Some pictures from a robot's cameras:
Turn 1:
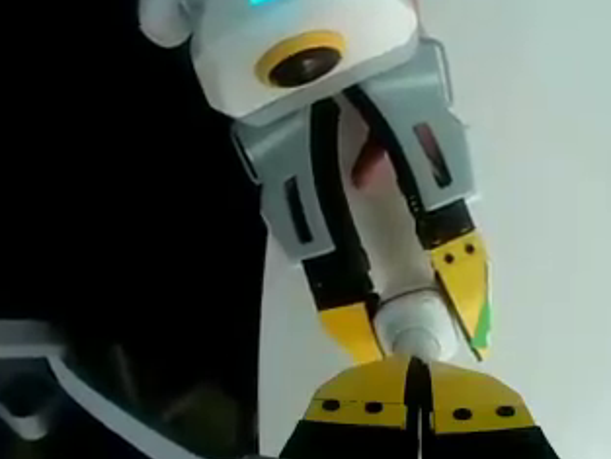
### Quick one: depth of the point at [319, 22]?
97 mm.

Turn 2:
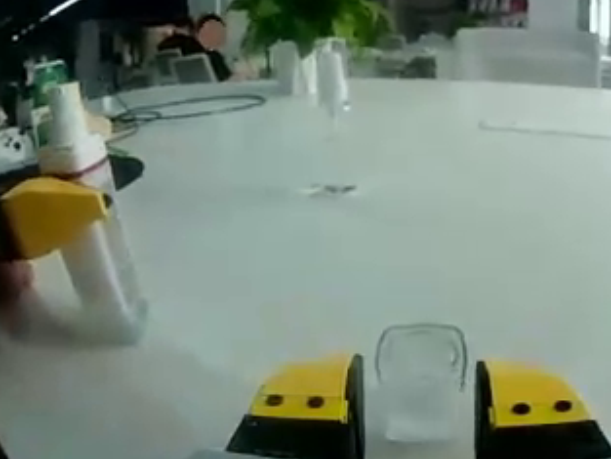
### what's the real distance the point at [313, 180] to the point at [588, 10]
5748 mm.

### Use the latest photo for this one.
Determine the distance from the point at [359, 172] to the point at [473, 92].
606 mm.

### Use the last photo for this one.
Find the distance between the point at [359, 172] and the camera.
383 mm.

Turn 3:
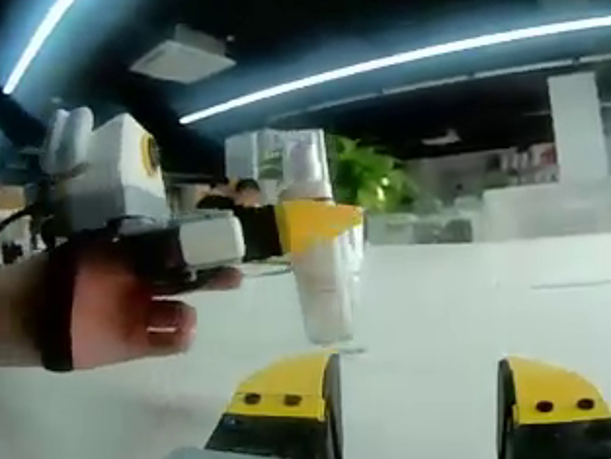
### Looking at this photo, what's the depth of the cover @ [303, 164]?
240 mm.

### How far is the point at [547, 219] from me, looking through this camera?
1100 mm.

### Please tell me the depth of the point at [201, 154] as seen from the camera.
5879 mm.

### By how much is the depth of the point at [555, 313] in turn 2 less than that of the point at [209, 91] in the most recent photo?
4709 mm.

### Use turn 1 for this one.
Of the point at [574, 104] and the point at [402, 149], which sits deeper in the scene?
The point at [574, 104].

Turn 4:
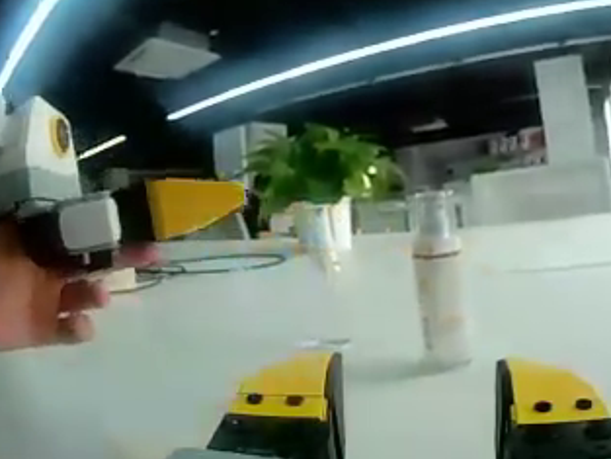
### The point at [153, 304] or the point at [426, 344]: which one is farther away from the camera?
The point at [153, 304].

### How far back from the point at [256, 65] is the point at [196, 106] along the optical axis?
777 mm.

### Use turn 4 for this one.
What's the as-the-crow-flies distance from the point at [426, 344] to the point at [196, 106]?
5487 mm.

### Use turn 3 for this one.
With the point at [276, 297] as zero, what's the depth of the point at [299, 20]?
2844 mm.

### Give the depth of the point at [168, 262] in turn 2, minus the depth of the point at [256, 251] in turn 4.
-945 mm.

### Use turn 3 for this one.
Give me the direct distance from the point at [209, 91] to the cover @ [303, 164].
5056 mm.

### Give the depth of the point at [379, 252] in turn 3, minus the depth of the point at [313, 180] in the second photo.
821 mm.

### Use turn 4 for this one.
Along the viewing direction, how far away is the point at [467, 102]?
5005 mm.

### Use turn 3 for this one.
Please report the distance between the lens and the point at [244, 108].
5348 mm.

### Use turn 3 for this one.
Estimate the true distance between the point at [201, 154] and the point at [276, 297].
5555 mm.

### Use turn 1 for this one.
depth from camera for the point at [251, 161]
167 mm.

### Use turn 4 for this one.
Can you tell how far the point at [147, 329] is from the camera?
460 mm.

